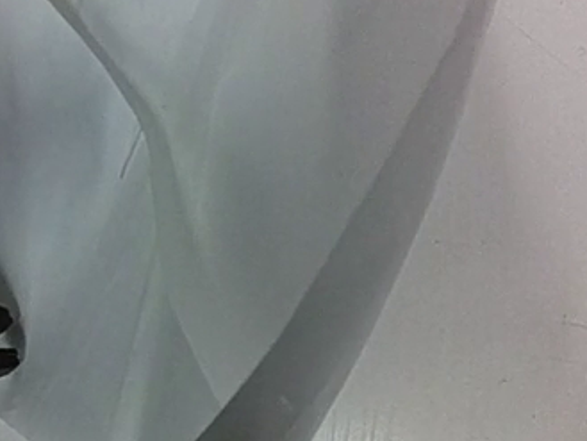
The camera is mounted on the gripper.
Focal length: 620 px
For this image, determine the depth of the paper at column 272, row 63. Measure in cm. 20.8 cm
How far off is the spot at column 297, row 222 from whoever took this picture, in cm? 20.3 cm
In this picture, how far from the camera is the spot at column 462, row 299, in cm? 19.4 cm
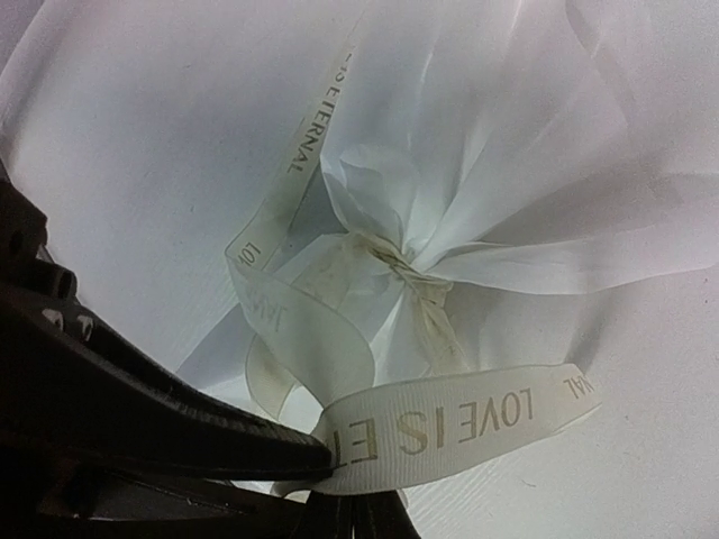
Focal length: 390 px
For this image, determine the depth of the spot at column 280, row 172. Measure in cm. 23.3 cm
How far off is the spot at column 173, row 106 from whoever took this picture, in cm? 25.3 cm
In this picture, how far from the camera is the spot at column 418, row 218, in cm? 15.0 cm
